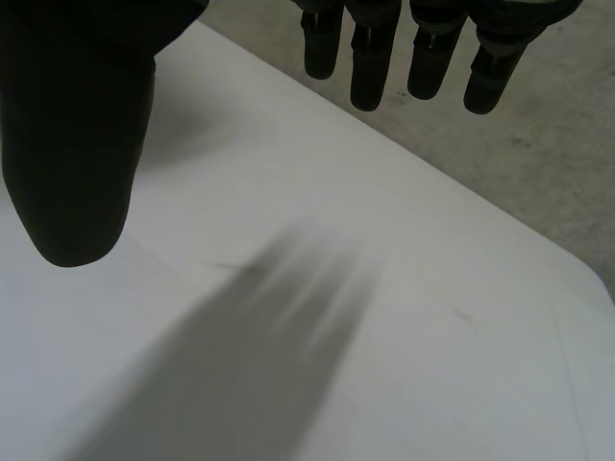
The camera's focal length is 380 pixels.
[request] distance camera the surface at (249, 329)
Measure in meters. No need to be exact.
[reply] 0.23 m, roughly.
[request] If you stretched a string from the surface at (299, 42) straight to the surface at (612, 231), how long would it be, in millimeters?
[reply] Best guess: 647 mm.
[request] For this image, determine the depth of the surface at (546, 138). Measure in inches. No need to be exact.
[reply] 24 in or so.
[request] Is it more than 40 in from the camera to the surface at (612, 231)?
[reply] No
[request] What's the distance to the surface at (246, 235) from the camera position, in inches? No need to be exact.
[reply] Roughly 11 in from the viewpoint.
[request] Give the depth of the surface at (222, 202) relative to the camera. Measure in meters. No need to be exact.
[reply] Maybe 0.30 m.
